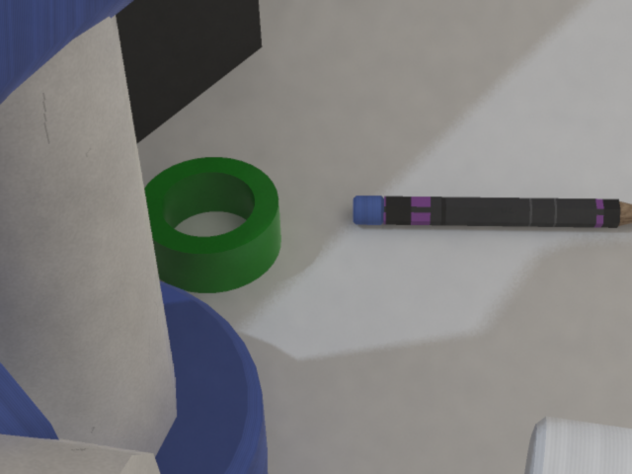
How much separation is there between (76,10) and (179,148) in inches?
10.00

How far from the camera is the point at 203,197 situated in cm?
46.3

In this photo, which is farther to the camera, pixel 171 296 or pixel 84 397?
pixel 171 296

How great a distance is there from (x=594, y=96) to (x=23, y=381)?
285 millimetres

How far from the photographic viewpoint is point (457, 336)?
423 mm

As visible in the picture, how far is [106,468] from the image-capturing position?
20.9cm

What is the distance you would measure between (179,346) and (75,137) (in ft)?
0.402

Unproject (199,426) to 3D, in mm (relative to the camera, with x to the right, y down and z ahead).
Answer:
(-32, 52, 357)

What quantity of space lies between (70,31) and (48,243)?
5.4 centimetres

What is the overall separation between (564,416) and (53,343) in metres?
0.172

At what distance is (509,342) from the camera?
421mm

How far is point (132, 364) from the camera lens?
321mm

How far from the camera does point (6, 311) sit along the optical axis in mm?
287

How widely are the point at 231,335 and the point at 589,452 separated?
18.9cm

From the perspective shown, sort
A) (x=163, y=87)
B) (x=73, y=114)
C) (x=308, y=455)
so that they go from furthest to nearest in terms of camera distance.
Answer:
(x=163, y=87)
(x=308, y=455)
(x=73, y=114)

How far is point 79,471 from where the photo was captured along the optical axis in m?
0.207

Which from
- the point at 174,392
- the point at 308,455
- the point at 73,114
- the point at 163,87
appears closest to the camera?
the point at 73,114

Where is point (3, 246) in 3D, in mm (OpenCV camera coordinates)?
(-66, 2, 274)

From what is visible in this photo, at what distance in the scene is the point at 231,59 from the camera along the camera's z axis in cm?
52.4

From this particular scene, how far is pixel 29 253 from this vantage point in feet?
0.911

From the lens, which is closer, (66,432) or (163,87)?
(66,432)

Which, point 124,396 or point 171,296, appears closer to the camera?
point 124,396

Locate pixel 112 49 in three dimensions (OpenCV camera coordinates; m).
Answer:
(-0.042, -0.039, 0.271)
